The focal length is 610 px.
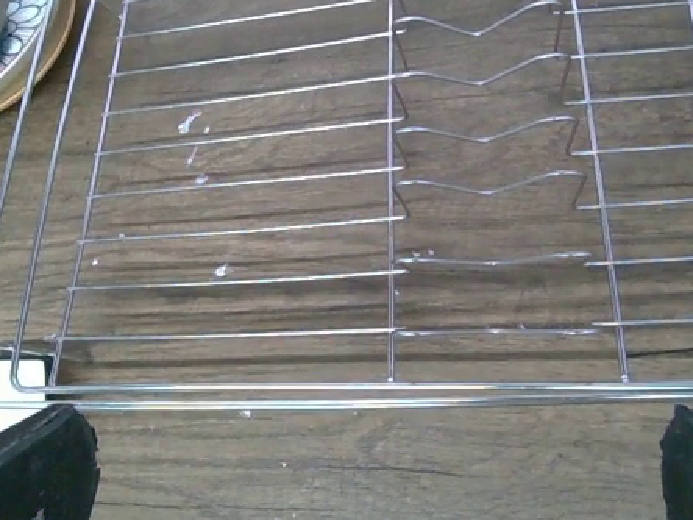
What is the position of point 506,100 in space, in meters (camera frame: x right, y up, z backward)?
(0.097, 0.097, -0.361)

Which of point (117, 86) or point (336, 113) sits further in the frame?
point (117, 86)

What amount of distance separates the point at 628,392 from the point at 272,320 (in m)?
0.193

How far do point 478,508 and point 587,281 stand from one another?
5.01 inches

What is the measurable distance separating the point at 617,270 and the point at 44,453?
296 millimetres

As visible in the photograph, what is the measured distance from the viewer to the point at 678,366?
0.295m

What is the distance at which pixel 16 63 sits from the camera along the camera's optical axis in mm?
406

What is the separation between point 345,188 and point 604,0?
0.660ft

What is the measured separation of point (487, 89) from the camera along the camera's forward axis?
36.7 centimetres

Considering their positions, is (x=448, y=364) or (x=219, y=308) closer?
(x=448, y=364)

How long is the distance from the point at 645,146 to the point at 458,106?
11.0 cm

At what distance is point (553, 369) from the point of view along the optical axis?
12.19 inches

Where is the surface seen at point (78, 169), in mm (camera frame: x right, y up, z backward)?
(-185, 63, -425)

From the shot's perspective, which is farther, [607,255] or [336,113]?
[336,113]

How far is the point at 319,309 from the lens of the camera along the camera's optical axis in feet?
1.151

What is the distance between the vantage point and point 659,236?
31.5 cm

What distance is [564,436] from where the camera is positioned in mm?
299

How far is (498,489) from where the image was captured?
29.9 cm

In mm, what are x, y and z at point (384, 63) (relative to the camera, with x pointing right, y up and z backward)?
(25, 129, -392)

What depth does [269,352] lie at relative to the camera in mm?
350

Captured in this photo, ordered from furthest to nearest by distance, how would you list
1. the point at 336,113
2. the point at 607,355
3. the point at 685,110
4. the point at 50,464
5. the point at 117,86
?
the point at 117,86, the point at 336,113, the point at 685,110, the point at 607,355, the point at 50,464

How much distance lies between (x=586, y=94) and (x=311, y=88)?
0.172 meters

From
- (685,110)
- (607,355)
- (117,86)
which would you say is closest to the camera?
(607,355)
